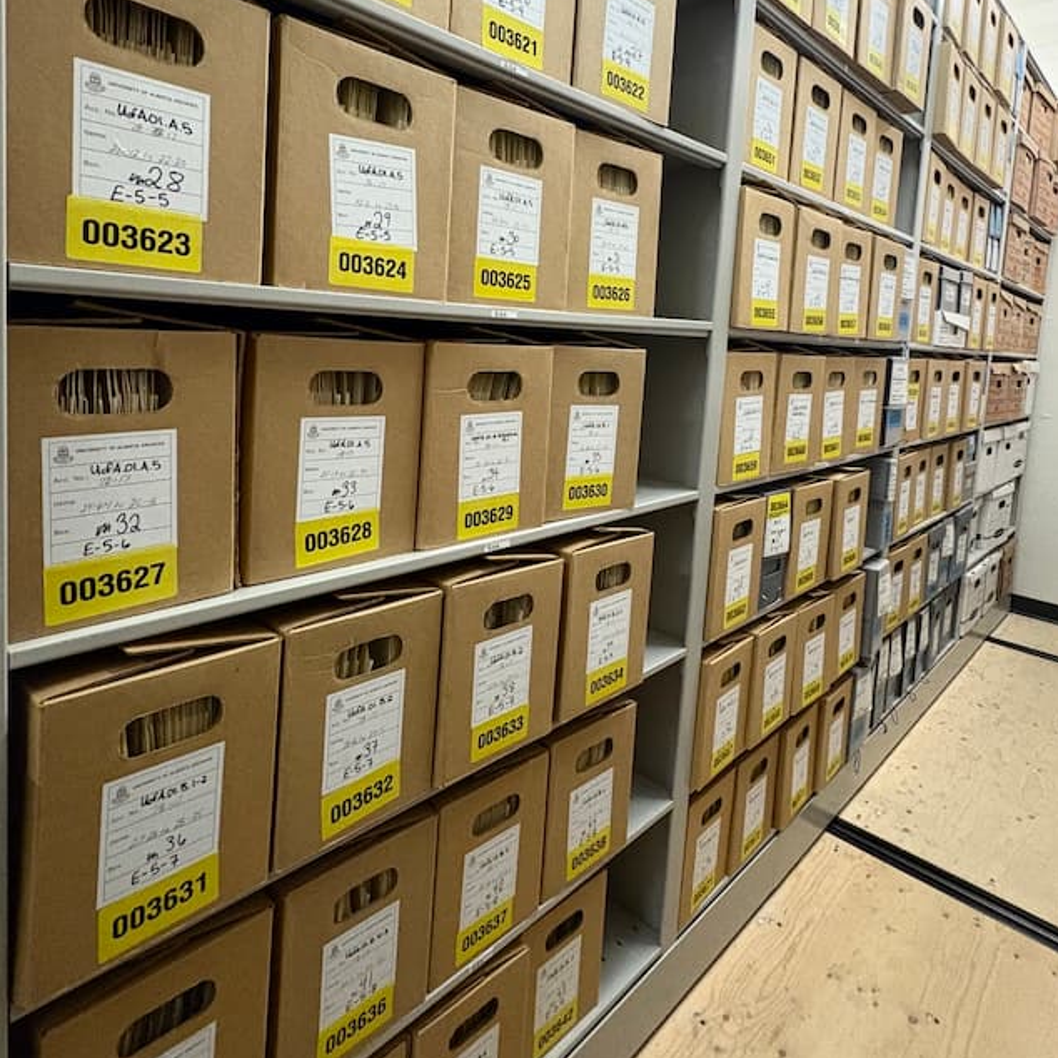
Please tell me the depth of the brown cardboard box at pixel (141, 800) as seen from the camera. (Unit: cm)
Estimated at 69.5 cm.
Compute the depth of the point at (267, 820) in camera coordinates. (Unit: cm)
78.5 cm.
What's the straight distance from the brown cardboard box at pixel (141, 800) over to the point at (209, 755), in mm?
Best guess: 55 mm.
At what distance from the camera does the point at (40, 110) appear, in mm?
The camera is 610 mm from the point at (40, 110).
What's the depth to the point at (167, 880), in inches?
Its depth is about 28.3 in.
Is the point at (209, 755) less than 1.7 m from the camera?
Yes.
